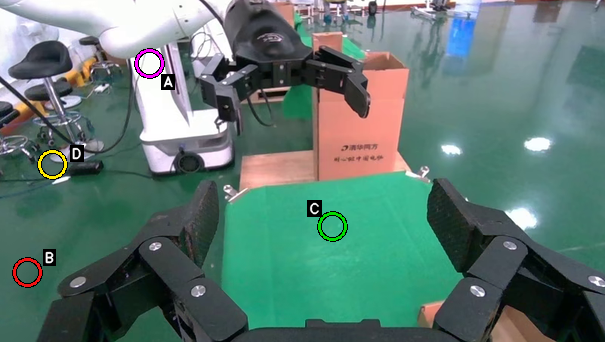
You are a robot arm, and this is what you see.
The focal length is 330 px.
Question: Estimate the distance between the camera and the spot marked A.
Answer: 1.99 metres

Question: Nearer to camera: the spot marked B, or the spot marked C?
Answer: the spot marked C

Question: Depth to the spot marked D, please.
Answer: 2.52 metres

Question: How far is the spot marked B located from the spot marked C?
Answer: 1.73 metres

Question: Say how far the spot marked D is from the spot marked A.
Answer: 1.29 metres

